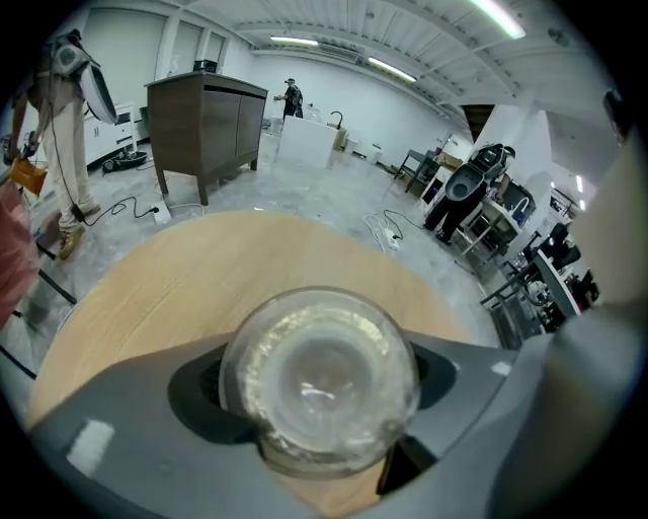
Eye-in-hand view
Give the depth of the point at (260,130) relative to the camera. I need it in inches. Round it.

43 inches

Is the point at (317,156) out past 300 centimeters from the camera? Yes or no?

No

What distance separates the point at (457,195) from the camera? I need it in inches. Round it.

48 inches

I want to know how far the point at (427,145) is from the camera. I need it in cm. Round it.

392 centimeters

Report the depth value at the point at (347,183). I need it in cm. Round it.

190 centimeters

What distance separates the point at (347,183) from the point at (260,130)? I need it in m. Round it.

1.23 meters

